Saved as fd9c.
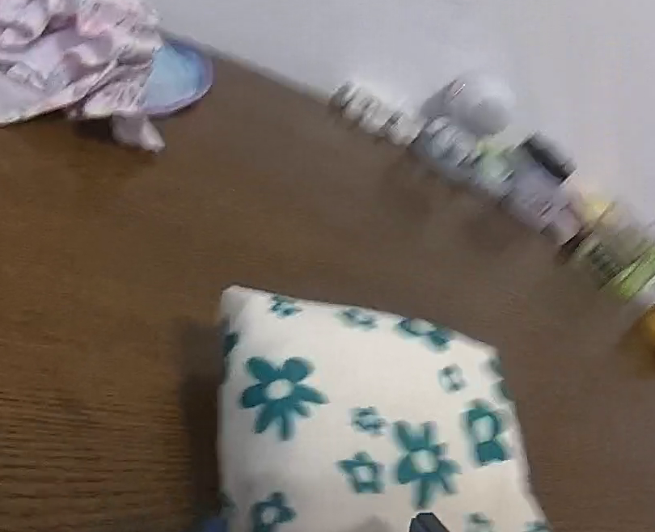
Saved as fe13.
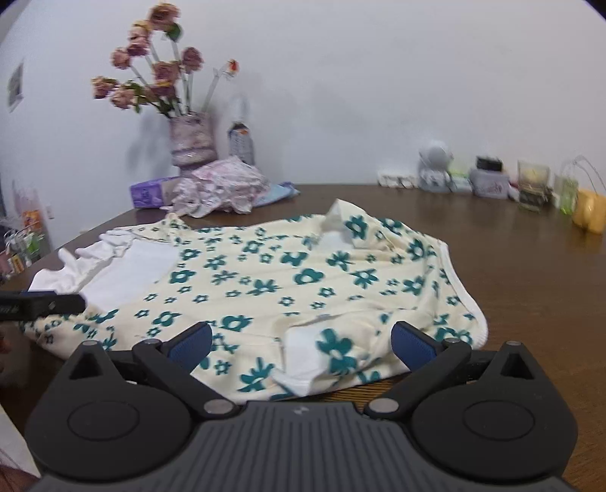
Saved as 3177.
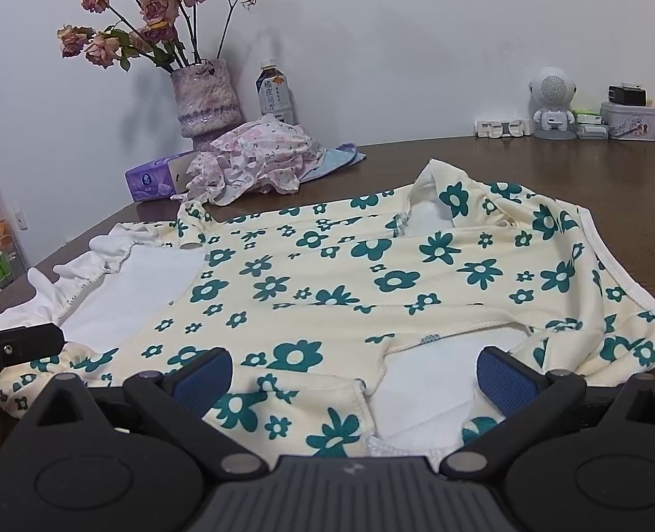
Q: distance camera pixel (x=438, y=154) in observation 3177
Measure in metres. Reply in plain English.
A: Pixel (x=438, y=154) in observation 3177 lies at roughly 0.572 meters from the camera.
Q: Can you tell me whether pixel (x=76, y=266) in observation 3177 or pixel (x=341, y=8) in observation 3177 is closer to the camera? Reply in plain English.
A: Comparing pixel (x=76, y=266) in observation 3177 with pixel (x=341, y=8) in observation 3177, the nearer to the camera is pixel (x=76, y=266) in observation 3177.
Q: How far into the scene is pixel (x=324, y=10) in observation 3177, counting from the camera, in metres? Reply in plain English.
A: Measured from the camera, pixel (x=324, y=10) in observation 3177 is 0.650 meters away.
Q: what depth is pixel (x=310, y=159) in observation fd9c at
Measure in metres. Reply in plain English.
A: Pixel (x=310, y=159) in observation fd9c appears at a camera distance of 0.512 meters.
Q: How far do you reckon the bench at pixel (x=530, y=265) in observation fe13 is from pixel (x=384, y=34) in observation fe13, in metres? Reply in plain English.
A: Measured point to point, the bench at pixel (x=530, y=265) in observation fe13 and pixel (x=384, y=34) in observation fe13 are 0.679 meters apart.
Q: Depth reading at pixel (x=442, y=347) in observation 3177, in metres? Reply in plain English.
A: The photo places pixel (x=442, y=347) in observation 3177 at a depth of 0.188 meters.
